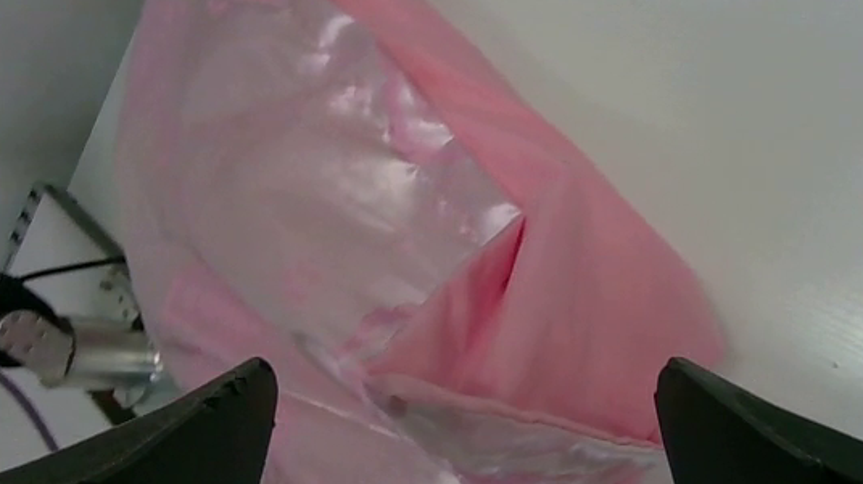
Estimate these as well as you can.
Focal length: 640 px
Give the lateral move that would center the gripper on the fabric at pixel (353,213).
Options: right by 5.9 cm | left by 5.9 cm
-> left by 5.9 cm
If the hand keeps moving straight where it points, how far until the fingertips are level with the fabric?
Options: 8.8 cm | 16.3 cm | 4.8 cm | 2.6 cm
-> 16.3 cm
